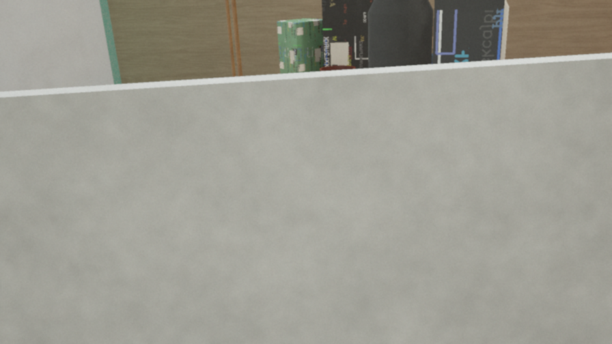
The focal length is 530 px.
**Question:** Measure the spot at (302, 71) to the spot at (294, 48), straight line. In centimeters, please. Tell me briefly.
**Answer:** Estimated: 5.0 cm.

**Question:** Could you estimate how far the spot at (317, 41) is from the camera, in centimeters? Answer in a sentence.
**Answer:** I'd estimate 111.9 cm.

**Question:** how far apart the spot at (469, 22) and the spot at (294, 306)
In centimeters, please. Tell me briefly.
**Answer:** Approximately 26.7 cm.

**Question:** I'm wondering how far the spot at (237, 30) is from the spot at (281, 27). In centimeters, please. Tell me briefly.
**Answer:** Roughly 29.8 cm.

**Question:** Which of the spot at (237, 30) and the spot at (302, 71) is at the front, depth-wise? Tell me briefly.
**Answer:** Should be the spot at (237, 30).

**Question:** From the viewpoint of this shot, is the spot at (294, 48) under 56 cm away?
**Answer:** No.

**Question:** The spot at (469, 22) — depth, in centimeters? Answer in a sentence.
**Answer:** It's roughly 43.2 cm from the lens.

**Question:** The spot at (294, 306) — depth, in centimeters? Tell me briefly.
**Answer:** Somewhere near 40.5 cm.

